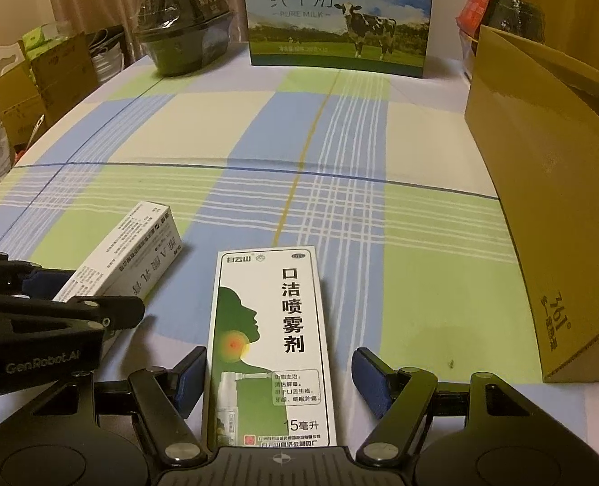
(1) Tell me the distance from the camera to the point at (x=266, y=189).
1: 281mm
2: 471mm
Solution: 1
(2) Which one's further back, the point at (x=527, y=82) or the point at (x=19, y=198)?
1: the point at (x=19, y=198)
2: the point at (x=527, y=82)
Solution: 1
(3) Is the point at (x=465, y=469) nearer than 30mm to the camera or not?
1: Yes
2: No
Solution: 2
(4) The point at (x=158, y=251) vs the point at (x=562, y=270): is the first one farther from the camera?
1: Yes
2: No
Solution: 1
